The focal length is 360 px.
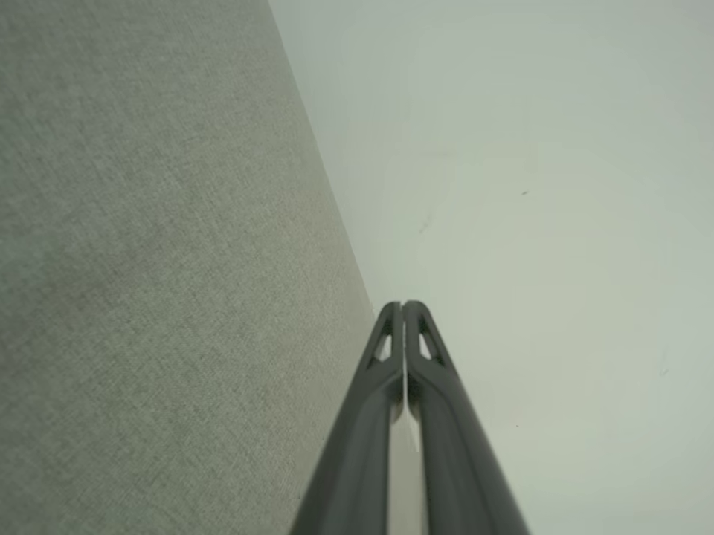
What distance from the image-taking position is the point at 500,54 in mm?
497

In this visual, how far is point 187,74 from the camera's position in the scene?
212 mm

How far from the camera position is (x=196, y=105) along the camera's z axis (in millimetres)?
212

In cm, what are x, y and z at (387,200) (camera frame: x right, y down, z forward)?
(5.5, -11.4, 62.1)

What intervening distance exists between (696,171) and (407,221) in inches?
18.10

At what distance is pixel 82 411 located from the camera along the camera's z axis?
12.9 centimetres

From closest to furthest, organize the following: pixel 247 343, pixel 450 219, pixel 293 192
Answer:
pixel 247 343 → pixel 293 192 → pixel 450 219

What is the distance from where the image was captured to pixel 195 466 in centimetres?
16.4

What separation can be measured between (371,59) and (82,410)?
0.545 meters

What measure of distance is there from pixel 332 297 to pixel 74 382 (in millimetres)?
218

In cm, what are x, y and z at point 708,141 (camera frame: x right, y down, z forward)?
(52.3, -19.1, 47.7)

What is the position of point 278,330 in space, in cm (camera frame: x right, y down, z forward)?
(-5.0, 4.1, 24.0)

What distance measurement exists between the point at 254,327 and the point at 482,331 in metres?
0.595

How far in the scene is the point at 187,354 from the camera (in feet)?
0.561

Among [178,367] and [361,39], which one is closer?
[178,367]

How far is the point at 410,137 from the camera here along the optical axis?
0.569 meters

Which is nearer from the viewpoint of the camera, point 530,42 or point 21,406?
point 21,406

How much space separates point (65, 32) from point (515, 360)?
795 mm

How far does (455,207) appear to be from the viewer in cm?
60.8

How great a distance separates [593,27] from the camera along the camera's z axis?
0.457 m

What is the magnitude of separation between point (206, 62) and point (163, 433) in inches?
8.19

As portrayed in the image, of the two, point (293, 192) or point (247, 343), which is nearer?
point (247, 343)

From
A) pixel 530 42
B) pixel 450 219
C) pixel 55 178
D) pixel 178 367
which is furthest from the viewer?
pixel 450 219
